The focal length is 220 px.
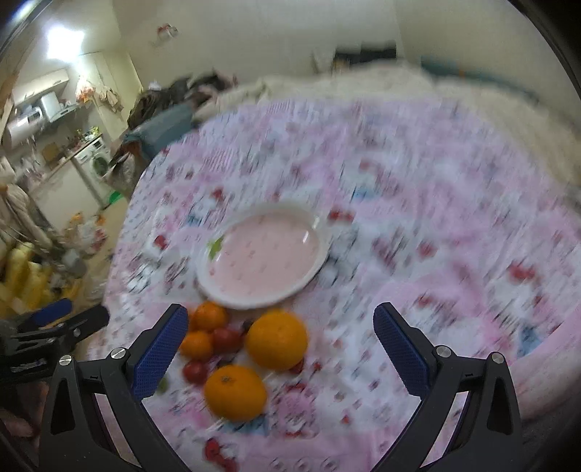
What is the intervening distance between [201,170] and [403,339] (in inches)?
23.22

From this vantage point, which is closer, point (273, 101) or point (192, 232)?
point (192, 232)

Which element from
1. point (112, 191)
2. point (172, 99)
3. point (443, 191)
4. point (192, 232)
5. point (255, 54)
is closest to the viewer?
point (443, 191)

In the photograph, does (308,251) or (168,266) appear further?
(168,266)

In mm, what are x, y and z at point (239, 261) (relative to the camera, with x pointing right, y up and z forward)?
(-65, -30, 340)

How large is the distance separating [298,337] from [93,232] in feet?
6.898

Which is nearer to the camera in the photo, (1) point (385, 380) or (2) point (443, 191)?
(1) point (385, 380)

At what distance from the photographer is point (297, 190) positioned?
41.8 cm

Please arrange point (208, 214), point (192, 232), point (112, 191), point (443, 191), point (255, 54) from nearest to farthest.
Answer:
point (443, 191) < point (192, 232) < point (208, 214) < point (255, 54) < point (112, 191)

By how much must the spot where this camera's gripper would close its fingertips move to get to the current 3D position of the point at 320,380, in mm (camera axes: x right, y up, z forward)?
(36, -98, 57)

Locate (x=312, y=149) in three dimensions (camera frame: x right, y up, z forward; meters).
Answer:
(0.071, 0.210, 0.478)

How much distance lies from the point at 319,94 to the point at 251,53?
0.819 m

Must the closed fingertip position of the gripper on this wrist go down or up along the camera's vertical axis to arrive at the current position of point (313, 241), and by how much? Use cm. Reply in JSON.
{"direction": "up", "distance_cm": 3.7}

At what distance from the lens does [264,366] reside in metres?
0.200

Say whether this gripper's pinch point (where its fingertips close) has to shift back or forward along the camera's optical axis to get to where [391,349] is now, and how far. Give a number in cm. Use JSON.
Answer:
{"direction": "back", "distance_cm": 4.5}

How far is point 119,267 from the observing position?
41.9cm

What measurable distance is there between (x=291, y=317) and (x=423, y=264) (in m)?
0.186

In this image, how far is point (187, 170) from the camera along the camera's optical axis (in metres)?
0.555

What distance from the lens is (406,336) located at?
0.246 feet

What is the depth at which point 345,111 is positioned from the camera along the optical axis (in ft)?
1.765

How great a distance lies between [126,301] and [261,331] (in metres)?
0.262

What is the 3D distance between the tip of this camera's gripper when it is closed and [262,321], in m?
0.100

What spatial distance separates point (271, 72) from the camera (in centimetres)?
125.7

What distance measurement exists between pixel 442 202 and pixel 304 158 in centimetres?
29.7

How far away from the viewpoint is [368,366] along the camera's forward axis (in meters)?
0.179

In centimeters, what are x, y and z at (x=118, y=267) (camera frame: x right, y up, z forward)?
(-37.9, -5.9, 41.9)

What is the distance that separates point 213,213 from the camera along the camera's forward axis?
42.2 cm
